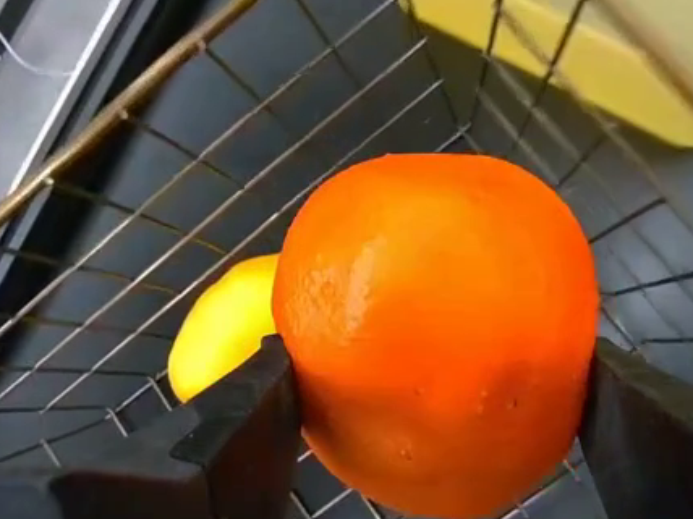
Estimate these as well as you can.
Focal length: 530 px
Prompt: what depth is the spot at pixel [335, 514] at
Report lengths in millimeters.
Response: ~247 millimetres

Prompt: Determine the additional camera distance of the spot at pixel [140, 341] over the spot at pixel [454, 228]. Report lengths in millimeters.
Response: ~195 millimetres

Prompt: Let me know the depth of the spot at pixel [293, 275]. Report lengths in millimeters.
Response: ~96 millimetres

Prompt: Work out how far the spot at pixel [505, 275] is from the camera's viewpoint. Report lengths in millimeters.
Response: ~83 millimetres

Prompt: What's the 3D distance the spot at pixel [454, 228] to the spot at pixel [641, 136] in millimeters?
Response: ~188 millimetres

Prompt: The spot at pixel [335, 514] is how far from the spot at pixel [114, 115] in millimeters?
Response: ~198 millimetres

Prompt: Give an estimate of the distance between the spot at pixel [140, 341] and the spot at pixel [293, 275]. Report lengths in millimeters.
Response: ~213 millimetres

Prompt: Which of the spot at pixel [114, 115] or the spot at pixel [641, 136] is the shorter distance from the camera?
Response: the spot at pixel [114, 115]

